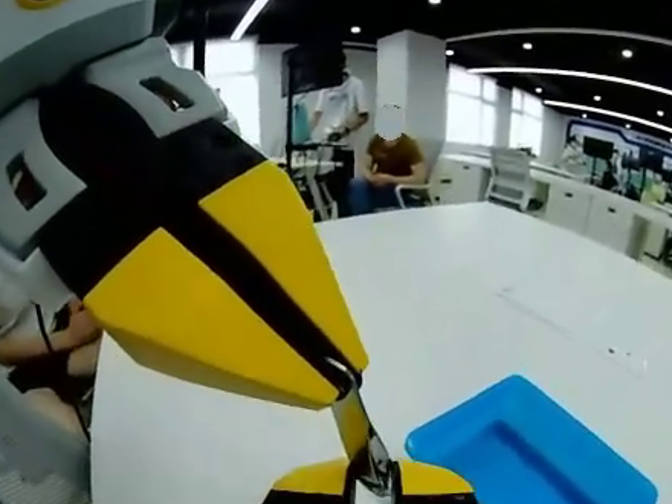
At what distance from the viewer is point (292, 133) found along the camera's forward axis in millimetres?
1871

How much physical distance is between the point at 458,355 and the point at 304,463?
208 mm

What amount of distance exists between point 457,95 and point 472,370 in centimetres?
485.3

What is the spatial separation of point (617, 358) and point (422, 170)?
6.311 feet

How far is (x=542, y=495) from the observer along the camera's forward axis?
15.3 cm

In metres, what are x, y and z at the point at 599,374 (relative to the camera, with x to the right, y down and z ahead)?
(0.309, 0.134, 0.265)

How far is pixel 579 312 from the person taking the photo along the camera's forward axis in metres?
0.39

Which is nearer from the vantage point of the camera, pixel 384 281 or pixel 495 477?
pixel 495 477

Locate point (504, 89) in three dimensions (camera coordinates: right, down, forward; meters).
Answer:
(2.646, -2.819, 4.330)

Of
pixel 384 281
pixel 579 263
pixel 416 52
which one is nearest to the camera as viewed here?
pixel 384 281

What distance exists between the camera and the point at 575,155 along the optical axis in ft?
9.88

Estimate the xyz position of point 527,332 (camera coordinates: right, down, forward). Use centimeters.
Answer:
(24.9, 9.9, 35.8)

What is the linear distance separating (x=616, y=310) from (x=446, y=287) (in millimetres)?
315

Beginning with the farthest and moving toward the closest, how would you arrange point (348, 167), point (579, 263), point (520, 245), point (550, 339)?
1. point (348, 167)
2. point (520, 245)
3. point (579, 263)
4. point (550, 339)

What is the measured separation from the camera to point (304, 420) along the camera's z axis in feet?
0.84

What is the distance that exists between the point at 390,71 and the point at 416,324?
13.819ft

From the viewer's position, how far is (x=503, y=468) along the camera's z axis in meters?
0.19

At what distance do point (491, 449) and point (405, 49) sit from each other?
4.32 m

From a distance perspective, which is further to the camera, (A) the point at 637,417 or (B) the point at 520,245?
(B) the point at 520,245

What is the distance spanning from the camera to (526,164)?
2.11 metres

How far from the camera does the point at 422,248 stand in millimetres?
636

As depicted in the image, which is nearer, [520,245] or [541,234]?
[520,245]

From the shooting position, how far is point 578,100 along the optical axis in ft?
13.06
